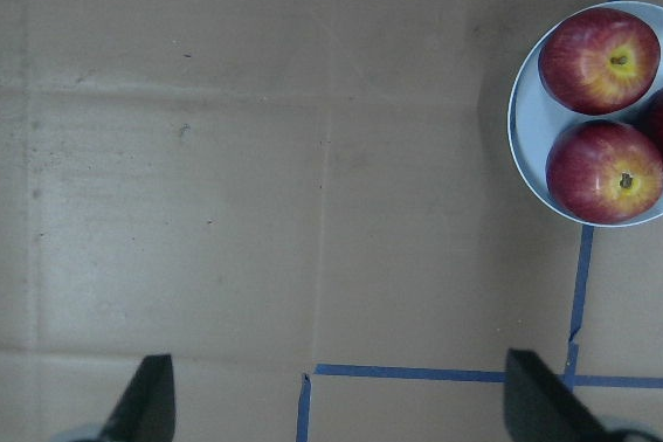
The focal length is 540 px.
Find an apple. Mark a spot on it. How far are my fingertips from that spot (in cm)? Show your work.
Where the fingertips would meet: pixel (335, 365), depth ~ 16.0 cm
Apple: pixel (599, 59), depth ~ 38.4 cm
Forward = object depth - fingertip depth = 38.4 - 16.0 = 22.4 cm
Right of the fingertips ~ 20.3 cm
Down from the fingertips ~ -13.6 cm
Distance = sqrt(forward**2 + right**2 + down**2) = sqrt(22.4**2 + 20.3**2 + (-13.6)**2) = 33.1 cm
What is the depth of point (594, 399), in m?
0.490
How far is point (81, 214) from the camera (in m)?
0.465
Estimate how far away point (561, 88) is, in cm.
40.6
